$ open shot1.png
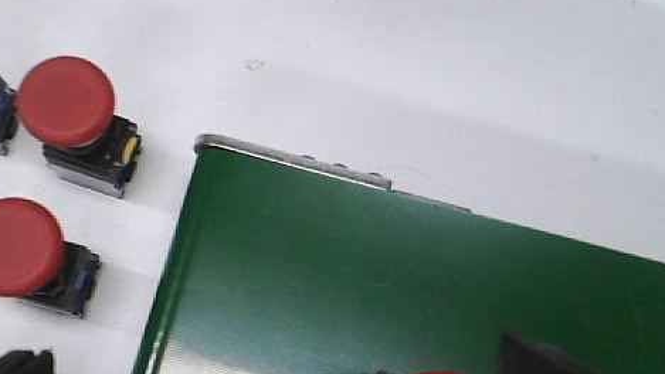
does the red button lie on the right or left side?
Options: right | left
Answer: left
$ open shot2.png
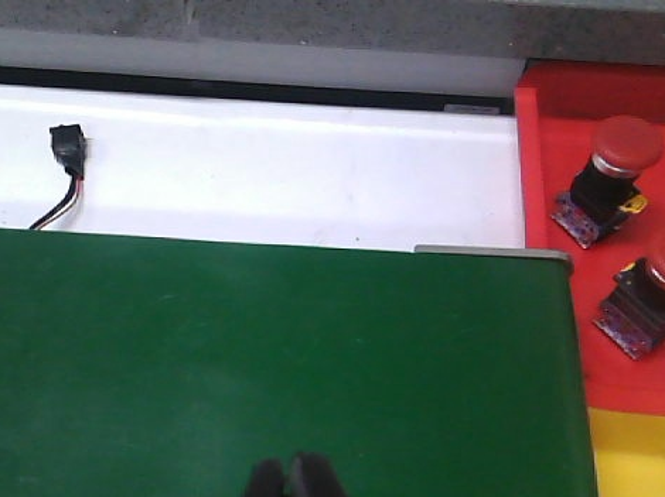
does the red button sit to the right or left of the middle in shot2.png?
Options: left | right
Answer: right
